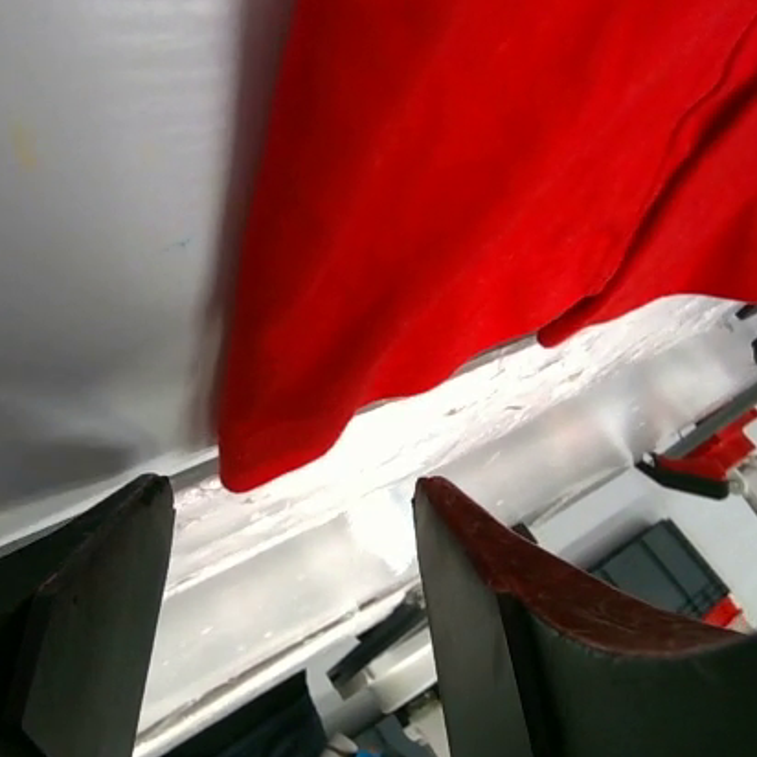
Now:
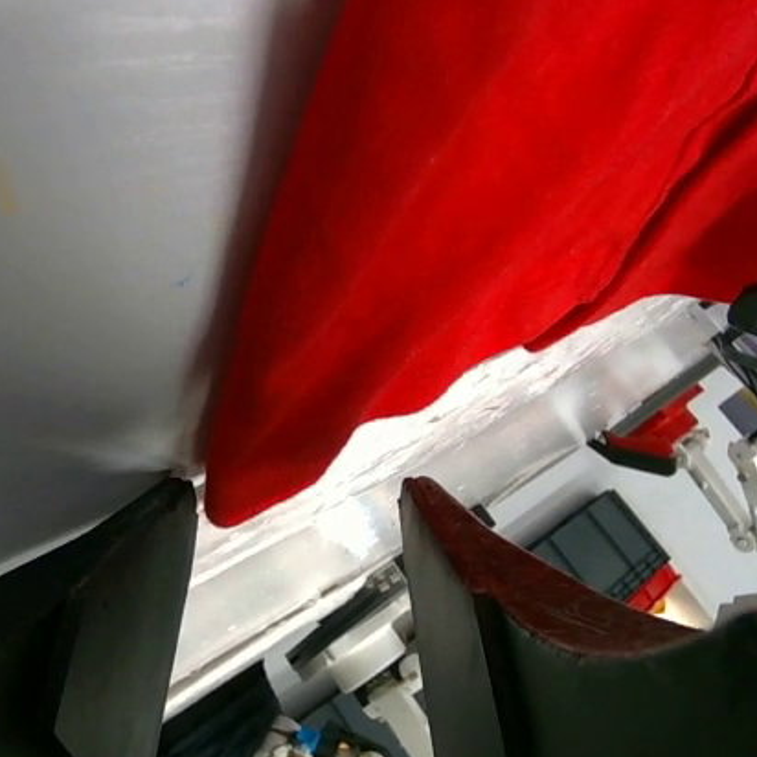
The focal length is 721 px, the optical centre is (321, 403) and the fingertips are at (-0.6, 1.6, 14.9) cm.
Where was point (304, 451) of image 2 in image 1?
[308, 420]
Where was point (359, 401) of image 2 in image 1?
[357, 373]
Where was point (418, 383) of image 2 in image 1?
[420, 362]
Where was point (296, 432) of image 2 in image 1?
[298, 400]
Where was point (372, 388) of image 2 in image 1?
[369, 361]
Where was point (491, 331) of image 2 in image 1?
[494, 316]
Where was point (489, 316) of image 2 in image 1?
[489, 299]
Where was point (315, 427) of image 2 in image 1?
[316, 396]
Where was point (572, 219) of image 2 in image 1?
[560, 202]
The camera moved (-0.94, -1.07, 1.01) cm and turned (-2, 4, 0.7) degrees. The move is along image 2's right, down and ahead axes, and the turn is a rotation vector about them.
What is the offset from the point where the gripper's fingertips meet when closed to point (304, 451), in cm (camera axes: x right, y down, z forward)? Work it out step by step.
In image 1: (308, 420)
Lens distortion: small
Without the rotation = (308, 420) rotated by (2, -4, -0.7) degrees = (258, 395)
Parallax in y = 395 - 451 = -56 px
Pixels from centre = 395 - 403 = -8 px
Depth = (focal length * move down - pixels from centre * move ahead) / parallax = (721 * (-1.07) - (-8) * 1.01) / (-56) = (-771.47 - (-8.08)) / (-56) = -763.39 / (-56) = 13.6 cm
Right of the camera = (x - centre x) * depth / focal length = (304 - 321) * 13.6 / 721 = -0.3 cm
Down from the camera = (y - centre y) * depth / focal length = (451 - 403) * 13.6 / 721 = 0.9 cm
From the fingertips = (right, down, depth) - fingertips = (-0.3, 0.9, 13.6) - (-0.6, 1.6, 14.9) = (0.3, -0.7, -1.3) cm
Between the fingers? maybe
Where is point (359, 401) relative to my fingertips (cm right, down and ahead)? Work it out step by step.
In image 1: (357, 373)
Lens distortion: small
Without the rotation = (357, 373) rotated by (2, -4, -0.7) degrees = (306, 348)
Parallax in x = 306 - 359 = -53 px
Pixels from centre = 306 - 321 = -15 px
Depth = (focal length * move right - pixels from centre * move ahead) / parallax = (721 * (-0.94) - (-15) * 1.01) / (-53) = (-677.74 - (-15.15)) / (-53) = -662.59 / (-53) = 12.5 cm
Right of the camera = (x - centre x) * depth / focal length = (359 - 321) * 12.5 / 721 = 0.7 cm
Down from the camera = (y - centre y) * depth / focal length = (401 - 403) * 12.5 / 721 = 0.0 cm
From the fingertips = (right, down, depth) - fingertips = (0.7, 0.0, 12.5) - (-0.6, 1.6, 14.9) = (1.3, -1.6, -2.4) cm
Between the fingers? no
